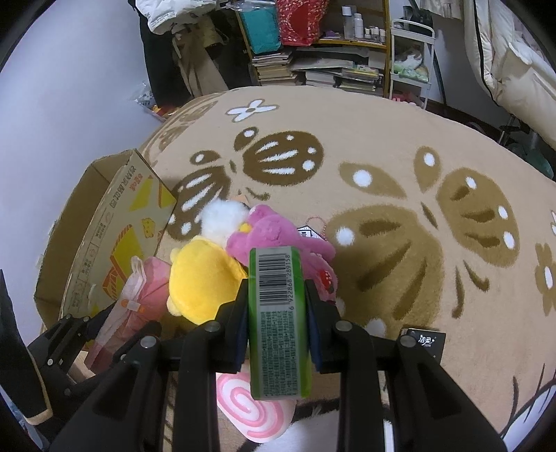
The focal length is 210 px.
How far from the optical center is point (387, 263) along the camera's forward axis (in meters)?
0.201

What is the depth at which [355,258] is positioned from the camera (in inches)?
8.29

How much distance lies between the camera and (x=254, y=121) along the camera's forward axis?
35.4 centimetres

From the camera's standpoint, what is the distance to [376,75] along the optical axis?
0.744 meters

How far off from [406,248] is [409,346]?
0.169 meters

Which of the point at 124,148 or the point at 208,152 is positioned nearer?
the point at 208,152

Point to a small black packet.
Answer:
(422, 342)

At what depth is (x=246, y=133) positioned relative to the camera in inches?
13.23

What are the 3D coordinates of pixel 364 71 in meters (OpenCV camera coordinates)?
(0.415, -0.761, 0.756)

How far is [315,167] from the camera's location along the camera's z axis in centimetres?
27.4

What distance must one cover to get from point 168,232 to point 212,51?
1.075 meters

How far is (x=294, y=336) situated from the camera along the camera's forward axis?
0.086 metres

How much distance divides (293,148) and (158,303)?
264 mm

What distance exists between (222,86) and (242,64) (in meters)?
0.180

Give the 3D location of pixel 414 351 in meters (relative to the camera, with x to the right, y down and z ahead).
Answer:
(0.050, 0.044, 0.058)

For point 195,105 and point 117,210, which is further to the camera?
point 195,105

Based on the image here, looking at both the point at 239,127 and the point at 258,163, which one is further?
the point at 239,127

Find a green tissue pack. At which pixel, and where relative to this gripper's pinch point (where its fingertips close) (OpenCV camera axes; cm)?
[278, 319], offset (-0.1, 0.4, -3.9)

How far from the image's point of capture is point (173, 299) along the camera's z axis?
0.153m
